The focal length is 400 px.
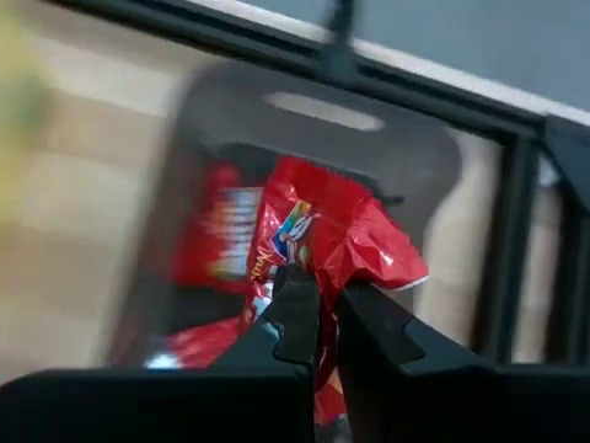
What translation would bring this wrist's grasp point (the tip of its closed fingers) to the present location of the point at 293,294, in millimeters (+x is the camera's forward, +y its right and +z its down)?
(-24, -10, -2)

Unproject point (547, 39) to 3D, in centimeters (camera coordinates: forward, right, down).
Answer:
(31.3, 19.9, -14.3)

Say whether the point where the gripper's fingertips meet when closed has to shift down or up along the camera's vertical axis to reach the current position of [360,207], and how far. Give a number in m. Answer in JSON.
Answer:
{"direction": "up", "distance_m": 0.021}

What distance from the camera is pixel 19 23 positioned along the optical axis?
0.803 ft

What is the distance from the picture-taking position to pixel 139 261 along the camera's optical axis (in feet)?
0.791

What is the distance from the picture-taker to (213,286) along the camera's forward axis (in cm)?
23.8

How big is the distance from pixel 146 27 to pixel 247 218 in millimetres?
144

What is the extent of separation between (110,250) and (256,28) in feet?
0.538

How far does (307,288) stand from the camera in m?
0.089

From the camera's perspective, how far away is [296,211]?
0.404 ft

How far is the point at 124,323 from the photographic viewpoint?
0.772 feet

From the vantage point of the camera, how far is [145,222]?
24.4 centimetres

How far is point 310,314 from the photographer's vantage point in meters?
0.076

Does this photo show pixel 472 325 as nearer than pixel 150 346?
No

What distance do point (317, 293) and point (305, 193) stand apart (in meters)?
0.046

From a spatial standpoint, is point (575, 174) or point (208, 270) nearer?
point (208, 270)

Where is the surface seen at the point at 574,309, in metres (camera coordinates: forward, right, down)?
(0.258, 0.180, 0.057)

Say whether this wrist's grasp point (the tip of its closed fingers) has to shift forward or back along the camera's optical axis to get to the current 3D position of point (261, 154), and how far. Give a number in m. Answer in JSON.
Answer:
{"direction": "forward", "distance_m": 0.149}

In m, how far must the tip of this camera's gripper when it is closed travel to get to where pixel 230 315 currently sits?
0.148

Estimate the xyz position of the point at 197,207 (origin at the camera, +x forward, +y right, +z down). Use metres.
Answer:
(0.247, -0.060, -0.009)

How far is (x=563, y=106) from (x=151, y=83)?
0.291 meters

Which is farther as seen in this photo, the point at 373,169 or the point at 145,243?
the point at 373,169

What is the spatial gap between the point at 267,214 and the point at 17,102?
0.191 m

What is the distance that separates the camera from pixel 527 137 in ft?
0.891

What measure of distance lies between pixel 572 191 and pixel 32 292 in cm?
34.7
